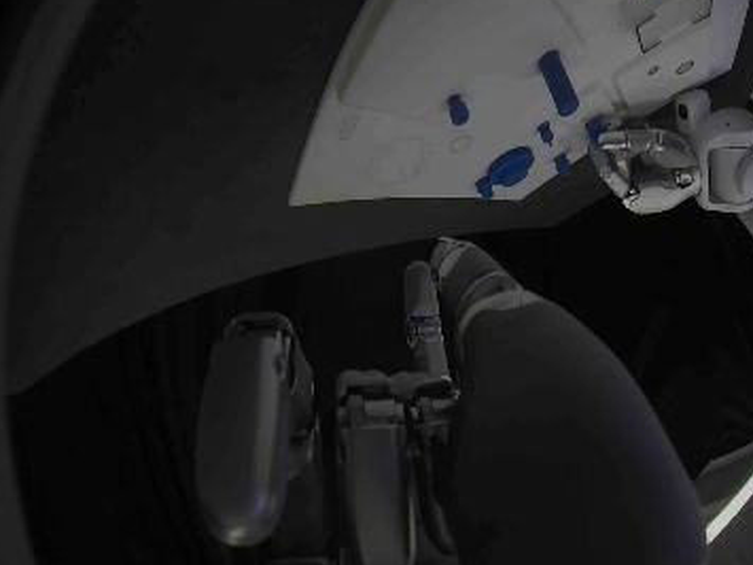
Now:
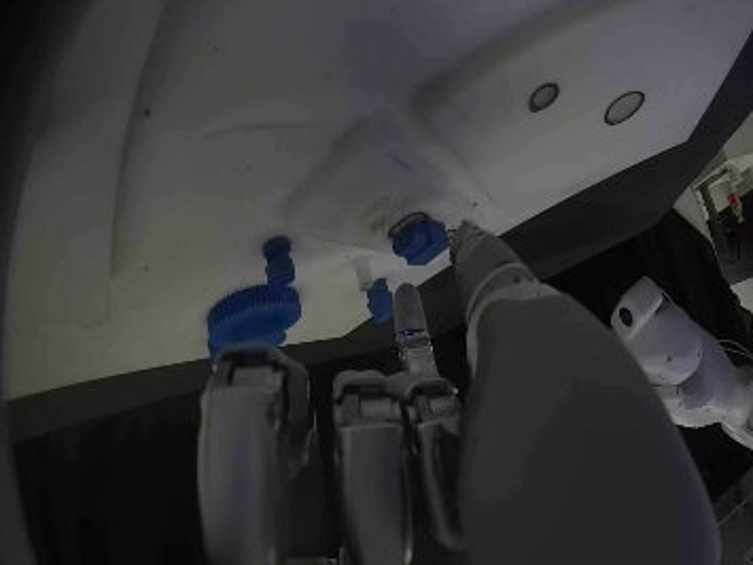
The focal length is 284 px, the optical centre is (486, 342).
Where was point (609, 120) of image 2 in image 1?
[679, 73]
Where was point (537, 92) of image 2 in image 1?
[650, 70]
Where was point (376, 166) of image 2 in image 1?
[596, 96]
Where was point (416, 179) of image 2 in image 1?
[605, 101]
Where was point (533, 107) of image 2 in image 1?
[648, 74]
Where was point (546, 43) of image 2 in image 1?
[653, 57]
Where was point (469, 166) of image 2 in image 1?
[623, 96]
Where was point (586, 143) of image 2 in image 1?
[670, 82]
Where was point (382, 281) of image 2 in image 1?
[565, 153]
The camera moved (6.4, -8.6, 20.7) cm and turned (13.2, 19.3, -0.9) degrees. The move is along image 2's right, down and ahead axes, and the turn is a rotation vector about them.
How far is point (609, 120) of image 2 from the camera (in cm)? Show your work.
Match in image 1: (679, 73)
Lens distortion: too large to triangulate
Depth by eye: about 11.7 cm
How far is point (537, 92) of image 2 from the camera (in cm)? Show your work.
Match in image 1: (650, 70)
Lens distortion: too large to triangulate
Depth by eye: about 8.9 cm
